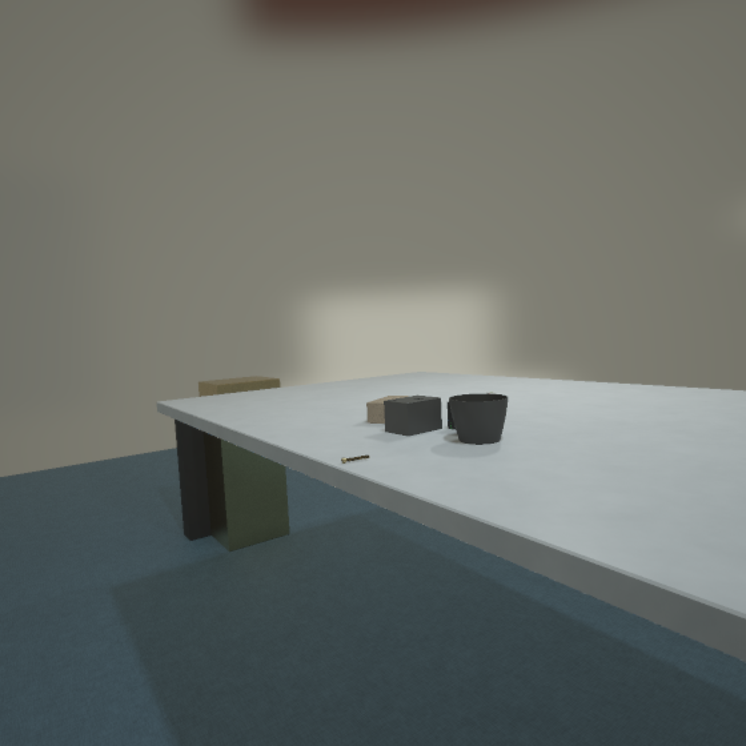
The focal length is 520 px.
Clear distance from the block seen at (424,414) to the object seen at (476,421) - 6.3 cm
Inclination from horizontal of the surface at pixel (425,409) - 90 deg
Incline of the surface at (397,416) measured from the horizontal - 90 deg
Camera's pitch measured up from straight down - 85 deg
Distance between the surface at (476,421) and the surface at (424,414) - 13.0 cm
